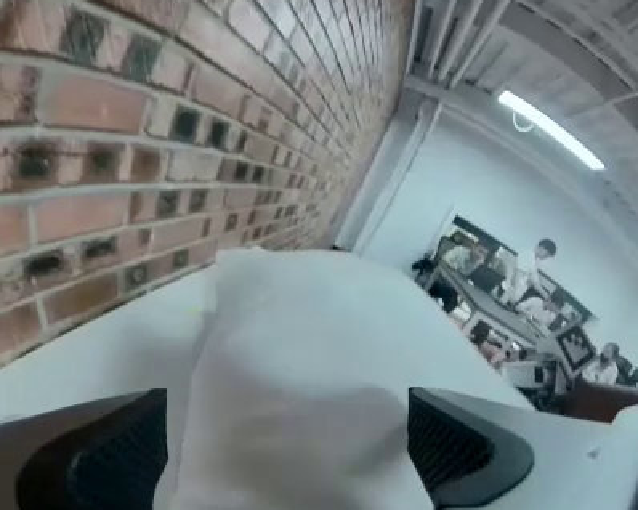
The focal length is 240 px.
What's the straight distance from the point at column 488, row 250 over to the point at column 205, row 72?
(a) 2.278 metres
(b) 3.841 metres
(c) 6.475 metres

(b) 3.841 metres

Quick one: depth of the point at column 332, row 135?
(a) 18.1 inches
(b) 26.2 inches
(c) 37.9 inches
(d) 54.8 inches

(c) 37.9 inches

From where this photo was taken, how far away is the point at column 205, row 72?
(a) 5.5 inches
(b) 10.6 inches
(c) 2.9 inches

(b) 10.6 inches

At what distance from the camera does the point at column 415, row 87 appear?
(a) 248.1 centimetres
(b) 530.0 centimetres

(a) 248.1 centimetres

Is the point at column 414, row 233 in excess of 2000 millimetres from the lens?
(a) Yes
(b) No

(a) Yes

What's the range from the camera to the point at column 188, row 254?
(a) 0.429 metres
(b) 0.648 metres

(a) 0.429 metres

